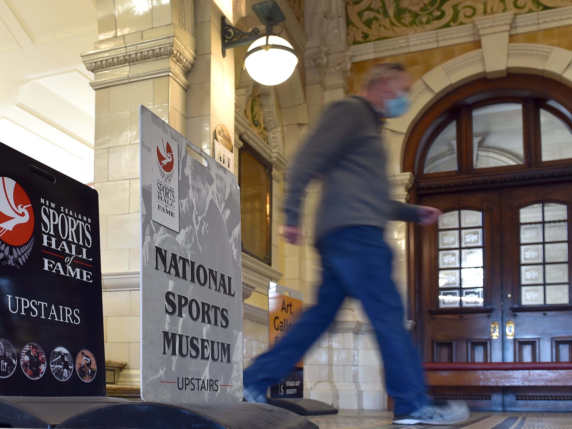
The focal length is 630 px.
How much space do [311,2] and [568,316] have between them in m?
4.88

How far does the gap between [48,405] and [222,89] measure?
3890 mm

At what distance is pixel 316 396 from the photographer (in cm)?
691

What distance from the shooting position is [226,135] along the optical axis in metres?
5.19

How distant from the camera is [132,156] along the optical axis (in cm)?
468

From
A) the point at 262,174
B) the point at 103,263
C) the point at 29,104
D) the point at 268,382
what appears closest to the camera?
the point at 268,382

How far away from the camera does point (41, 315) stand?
197cm

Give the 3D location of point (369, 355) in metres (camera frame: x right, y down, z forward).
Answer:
(0.96, 1.63, 7.22)

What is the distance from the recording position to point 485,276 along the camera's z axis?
24.4ft

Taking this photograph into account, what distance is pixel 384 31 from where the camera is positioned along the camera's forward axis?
8073 mm

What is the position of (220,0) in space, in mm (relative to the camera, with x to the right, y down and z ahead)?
(-561, -1843, 5401)

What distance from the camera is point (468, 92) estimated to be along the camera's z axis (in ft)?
25.4

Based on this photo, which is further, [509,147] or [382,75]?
[509,147]

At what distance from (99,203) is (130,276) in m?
0.61

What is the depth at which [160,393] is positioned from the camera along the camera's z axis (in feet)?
5.71

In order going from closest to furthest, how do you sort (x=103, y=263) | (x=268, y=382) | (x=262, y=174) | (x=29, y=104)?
(x=268, y=382), (x=103, y=263), (x=262, y=174), (x=29, y=104)

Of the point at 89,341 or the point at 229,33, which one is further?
the point at 229,33

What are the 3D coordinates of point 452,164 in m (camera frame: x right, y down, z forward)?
(2.11, -0.63, 7.92)

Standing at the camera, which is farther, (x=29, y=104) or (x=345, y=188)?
(x=29, y=104)

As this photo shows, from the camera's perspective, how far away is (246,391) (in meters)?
2.15

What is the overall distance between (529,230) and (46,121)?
717 cm

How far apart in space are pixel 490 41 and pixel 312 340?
248 inches

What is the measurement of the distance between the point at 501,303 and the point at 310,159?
5813 millimetres
